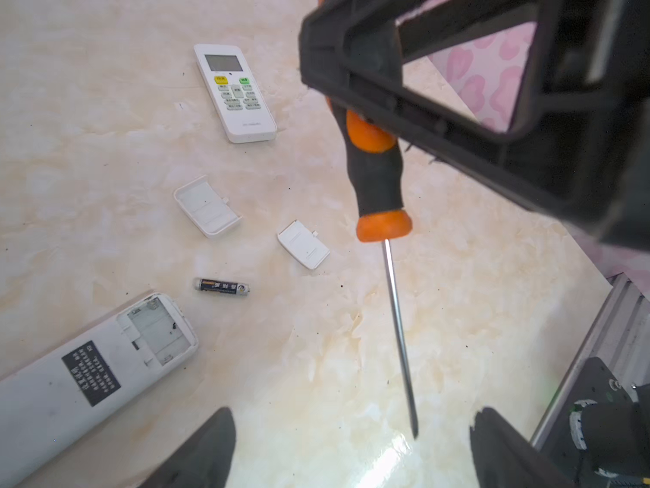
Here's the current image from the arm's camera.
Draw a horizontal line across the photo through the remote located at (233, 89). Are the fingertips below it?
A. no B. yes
B

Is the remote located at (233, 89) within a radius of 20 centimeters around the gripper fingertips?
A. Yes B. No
B

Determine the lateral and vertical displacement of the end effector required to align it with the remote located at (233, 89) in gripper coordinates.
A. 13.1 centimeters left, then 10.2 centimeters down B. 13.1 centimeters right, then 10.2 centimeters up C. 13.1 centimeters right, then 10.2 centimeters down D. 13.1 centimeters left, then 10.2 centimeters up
D

